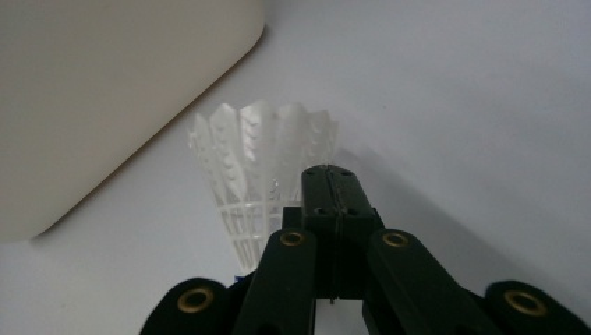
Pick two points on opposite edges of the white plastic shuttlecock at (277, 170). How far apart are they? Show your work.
True size ≈ 5.7 cm
Endpoints: (215, 196), (334, 147)
Apparent size = √((334 - 215)² + (196 - 147)²) = 129 px
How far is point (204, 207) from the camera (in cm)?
16.4
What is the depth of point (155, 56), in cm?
16.8
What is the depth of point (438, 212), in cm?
11.6
